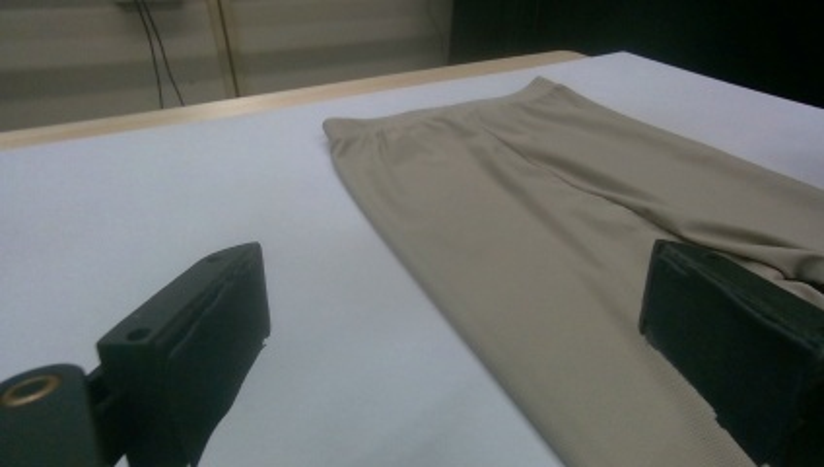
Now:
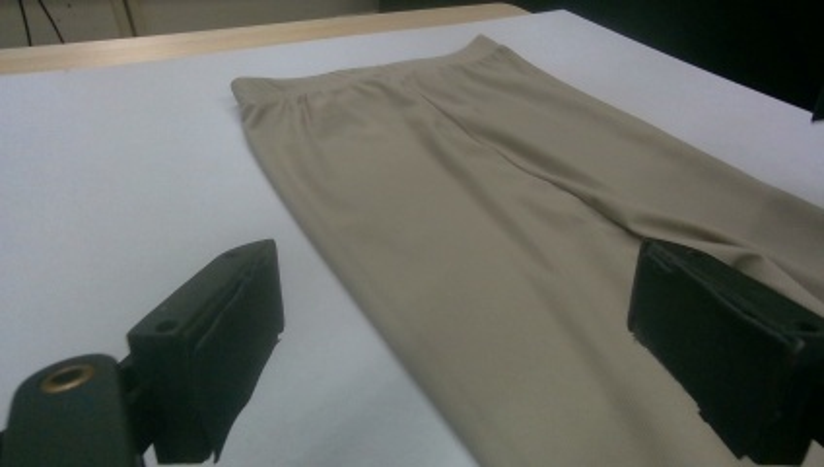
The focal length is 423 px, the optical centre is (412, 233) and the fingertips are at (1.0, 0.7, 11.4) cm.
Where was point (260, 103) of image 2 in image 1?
[345, 137]
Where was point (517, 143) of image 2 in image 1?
[572, 164]
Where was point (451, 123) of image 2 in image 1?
[509, 150]
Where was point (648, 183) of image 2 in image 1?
[704, 196]
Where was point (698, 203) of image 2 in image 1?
[760, 213]
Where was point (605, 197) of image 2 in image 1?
[657, 208]
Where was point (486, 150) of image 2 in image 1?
[542, 172]
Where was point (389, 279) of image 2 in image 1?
[452, 275]
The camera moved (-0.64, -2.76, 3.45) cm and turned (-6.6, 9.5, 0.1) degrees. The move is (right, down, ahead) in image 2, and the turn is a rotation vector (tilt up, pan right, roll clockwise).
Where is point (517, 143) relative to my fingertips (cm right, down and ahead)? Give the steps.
Match in image 1: (572, 164)
Lens distortion: small
With the camera's turn undone = (572, 164) rotated by (6.6, -9.5, -0.1) degrees = (499, 117)
Shift in y = 117 - 143 = -26 px
Pixels from centre = 117 - 233 = -116 px
Depth = (focal length * move down - pixels from centre * move ahead) / shift = (423 * (-2.76) - (-116) * 3.45) / (-26) = (-1167.48 - (-400.2)) / (-26) = -767.28 / (-26) = 29.5 cm
Right of the camera = (x - centre x) * depth / focal length = (517 - 412) * 29.5 / 423 = 7.3 cm
Down from the camera = (y - centre y) * depth / focal length = (143 - 233) * 29.5 / 423 = -6.3 cm
From the fingertips = (right, down, depth) - fingertips = (7.3, -6.3, 29.5) - (1.0, 0.7, 11.4) = (6.3, -7.0, 18.1) cm
Is that point where the fingertips would close? no
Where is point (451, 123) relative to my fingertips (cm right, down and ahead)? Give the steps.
Match in image 1: (509, 150)
Lens distortion: small
With the camera's turn undone = (509, 150) rotated by (6.6, -9.5, -0.1) degrees = (439, 100)
Shift in y = 100 - 123 = -23 px
Pixels from centre = 100 - 233 = -133 px
Depth = (focal length * move down - pixels from centre * move ahead) / shift = (423 * (-2.76) - (-133) * 3.45) / (-23) = (-1167.48 - (-458.85)) / (-23) = -708.63 / (-23) = 30.8 cm
Right of the camera = (x - centre x) * depth / focal length = (451 - 412) * 30.8 / 423 = 2.8 cm
Down from the camera = (y - centre y) * depth / focal length = (123 - 233) * 30.8 / 423 = -8.0 cm
From the fingertips = (right, down, depth) - fingertips = (2.8, -8.0, 30.8) - (1.0, 0.7, 11.4) = (1.8, -8.7, 19.4) cm
Is that point where the fingertips would close? no
